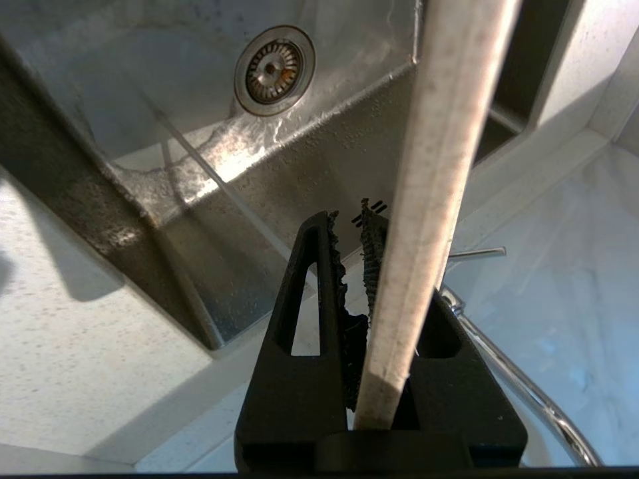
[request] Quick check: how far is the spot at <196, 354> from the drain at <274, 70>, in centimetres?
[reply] 35.8
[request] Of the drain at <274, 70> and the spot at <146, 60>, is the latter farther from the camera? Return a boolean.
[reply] false
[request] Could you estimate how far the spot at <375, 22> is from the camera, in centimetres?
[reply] 58.1
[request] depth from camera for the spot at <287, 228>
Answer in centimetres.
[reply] 54.4
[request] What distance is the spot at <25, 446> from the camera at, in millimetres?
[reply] 357
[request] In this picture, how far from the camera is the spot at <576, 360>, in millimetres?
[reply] 534
